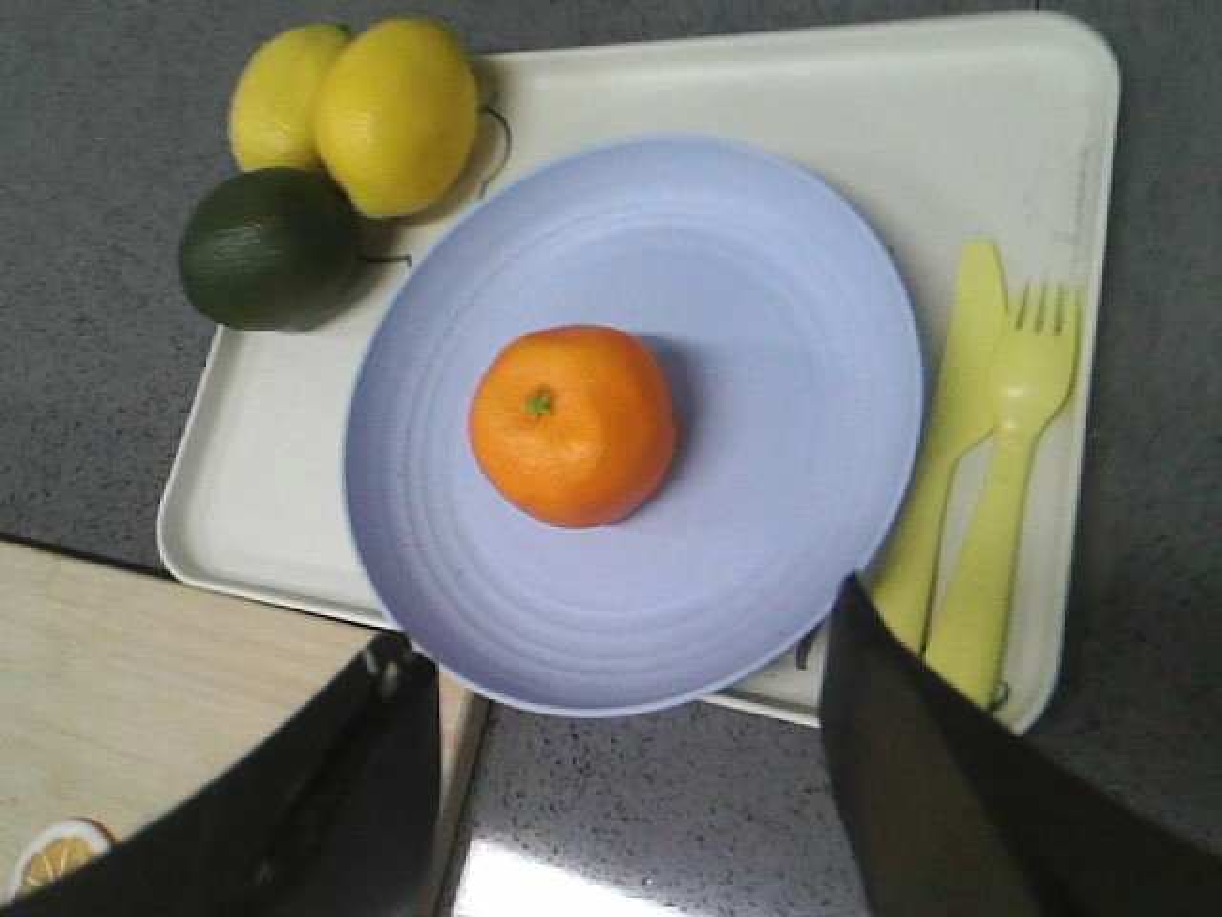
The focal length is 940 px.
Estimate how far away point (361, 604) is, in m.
0.39
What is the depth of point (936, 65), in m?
0.37
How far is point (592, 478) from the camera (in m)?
0.31
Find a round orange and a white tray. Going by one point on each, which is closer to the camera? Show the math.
Round orange: at (569, 428), depth ~ 31.0 cm
White tray: at (961, 128), depth ~ 36.1 cm
Compare the depths: 31.0 < 36.1
Closer: round orange
